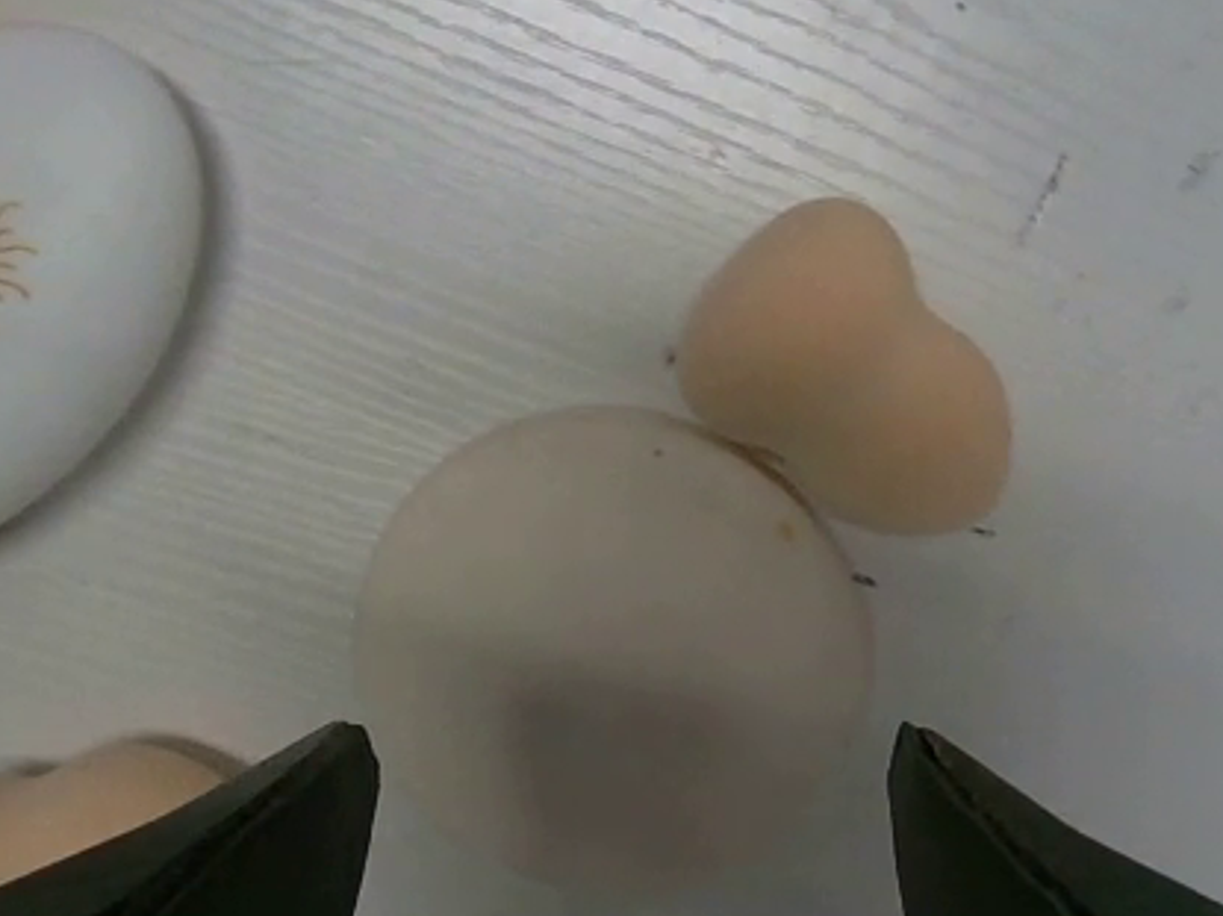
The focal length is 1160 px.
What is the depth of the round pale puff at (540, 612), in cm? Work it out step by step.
Real size ≈ 9.2 cm
Edges: (386, 527), (827, 771)
Size in pixels = √((827 − 386)² + (771 − 527)²) = 504 px
Distance = focal length × real size / size in pixels = 1160 × 9.2 / 504 = 21.2 cm
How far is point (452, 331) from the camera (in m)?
0.192
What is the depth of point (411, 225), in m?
0.187
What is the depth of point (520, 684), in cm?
21.2
